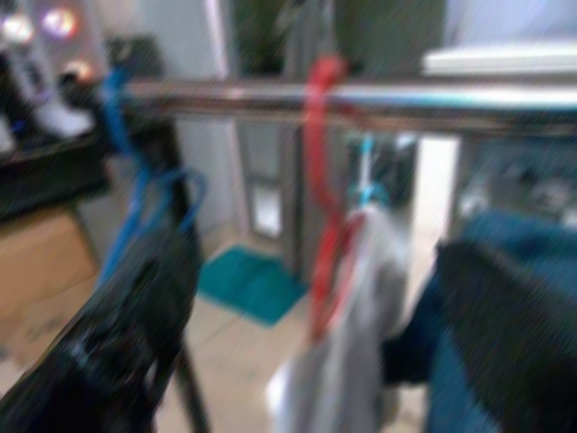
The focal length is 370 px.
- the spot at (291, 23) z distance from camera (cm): 88.5
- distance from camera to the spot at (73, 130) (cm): 106.3
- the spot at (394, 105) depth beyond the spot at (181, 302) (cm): 5.8
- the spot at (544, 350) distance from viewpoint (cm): 6.3
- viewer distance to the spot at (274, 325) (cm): 117.5
